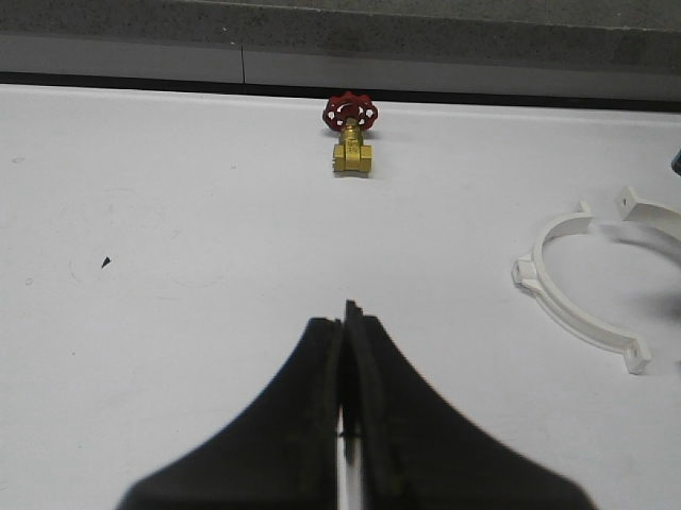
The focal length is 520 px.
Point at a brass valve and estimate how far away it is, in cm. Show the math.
Pixel: (351, 114)
Opposite edges: (346, 171), (352, 95)
Span in the image = √((352 − 346)² + (171 − 95)²) = 76 px
Real span ≈ 7.3 cm
Depth = focal length × real span / span in the image = 520 × 7.3 / 76 = 49.9 cm
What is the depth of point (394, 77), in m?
0.548
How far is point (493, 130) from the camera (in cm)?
53.8
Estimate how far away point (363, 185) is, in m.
0.468
